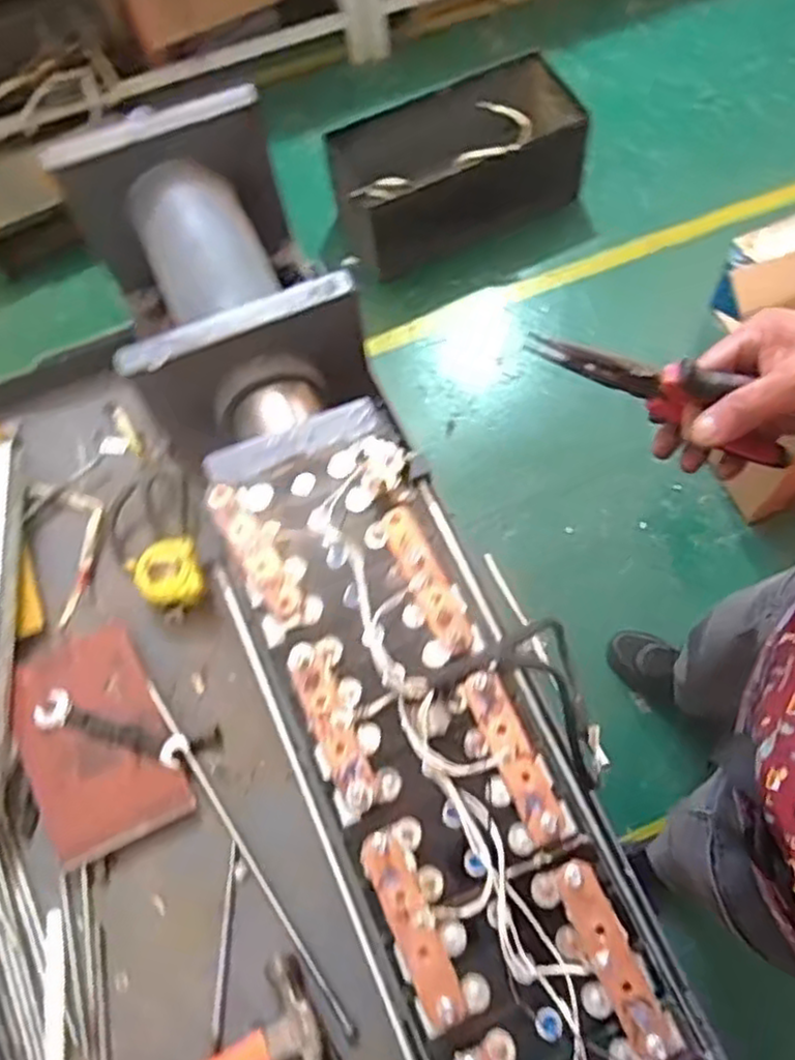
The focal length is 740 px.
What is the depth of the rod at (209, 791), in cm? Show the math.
Edges: (148, 681), (353, 1043)
Physical span: about 40.1 cm
Span in the image = sqrt((353 - 148)^2 + (1043 - 681)^2) = 416 px
Depth = focal length * physical span / span in the image = 740 * 40.1 / 416 = 71.3 cm
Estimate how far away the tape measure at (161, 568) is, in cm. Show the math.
Edges: (126, 569), (203, 569)
Physical span: about 8.3 cm
Span in the image = 203 - 126 = 77 px
Depth = focal length * physical span / span in the image = 740 * 8.3 / 77 = 79.8 cm
